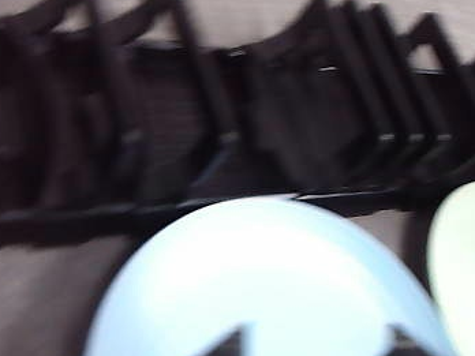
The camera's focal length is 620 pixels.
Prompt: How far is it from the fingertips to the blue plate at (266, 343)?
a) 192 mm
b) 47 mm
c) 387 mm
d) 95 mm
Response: a) 192 mm

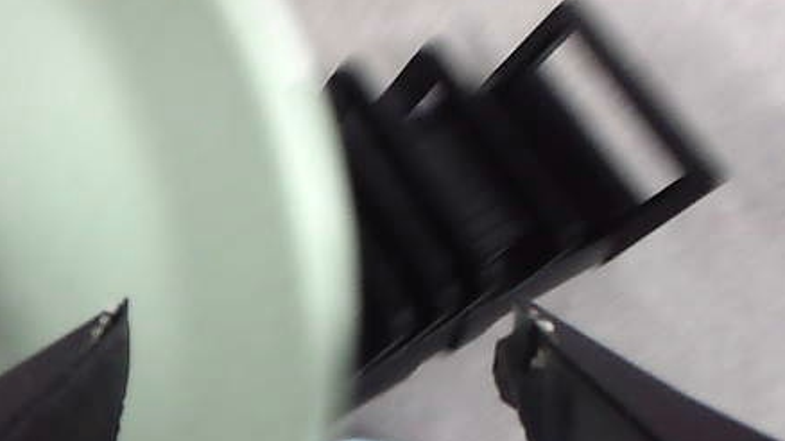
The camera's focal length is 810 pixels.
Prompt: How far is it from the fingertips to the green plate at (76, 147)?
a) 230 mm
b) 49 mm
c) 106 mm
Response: c) 106 mm

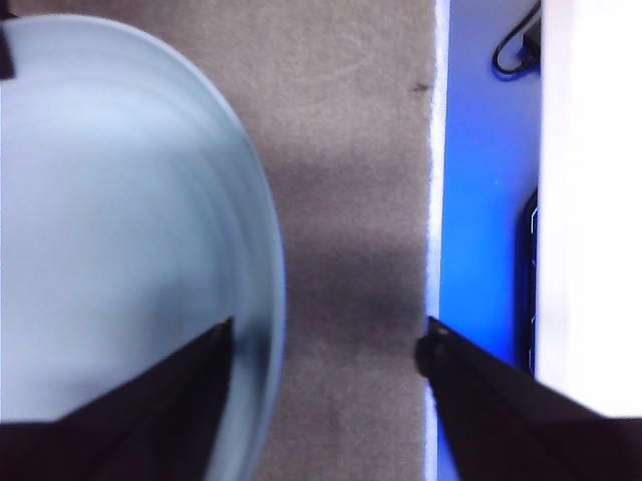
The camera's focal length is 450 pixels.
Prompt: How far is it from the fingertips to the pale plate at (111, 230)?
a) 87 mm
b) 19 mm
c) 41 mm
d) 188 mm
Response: a) 87 mm

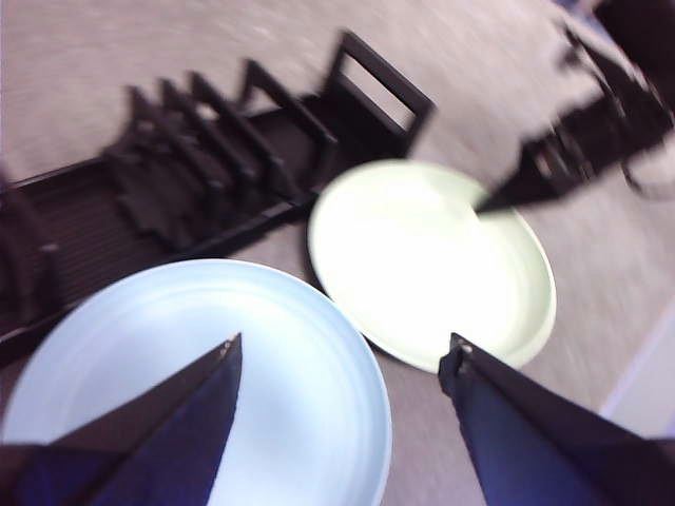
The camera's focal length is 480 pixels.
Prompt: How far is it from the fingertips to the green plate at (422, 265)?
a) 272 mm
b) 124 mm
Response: a) 272 mm

